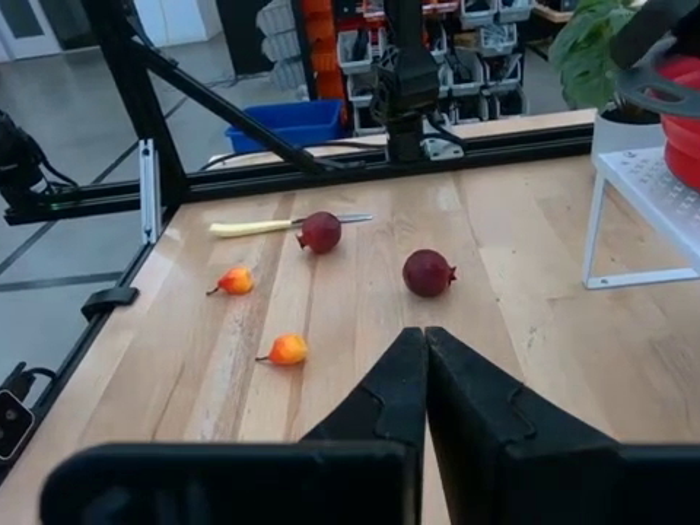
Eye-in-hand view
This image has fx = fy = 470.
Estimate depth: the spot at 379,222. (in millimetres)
About 614 millimetres.
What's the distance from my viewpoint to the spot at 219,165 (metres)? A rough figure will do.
About 0.82 metres.
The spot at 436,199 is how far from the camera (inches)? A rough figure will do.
About 25 inches.
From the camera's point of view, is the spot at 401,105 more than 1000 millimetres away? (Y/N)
N.
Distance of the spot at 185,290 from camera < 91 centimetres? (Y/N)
Y.
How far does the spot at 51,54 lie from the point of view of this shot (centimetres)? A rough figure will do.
About 553 centimetres.
